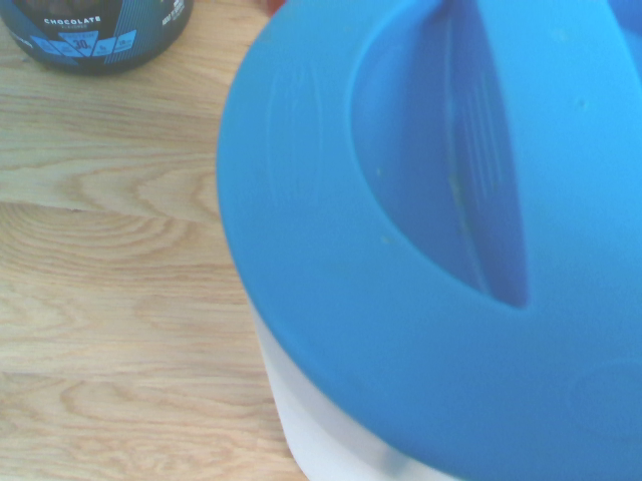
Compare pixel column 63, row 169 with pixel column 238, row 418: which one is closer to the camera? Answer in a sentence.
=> Pixel column 238, row 418 is nearer.
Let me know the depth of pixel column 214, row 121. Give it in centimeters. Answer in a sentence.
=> It's 40.4 centimeters away.
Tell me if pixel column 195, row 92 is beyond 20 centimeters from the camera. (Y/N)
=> Y
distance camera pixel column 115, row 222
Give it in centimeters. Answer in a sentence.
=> It's 37.0 centimeters away.
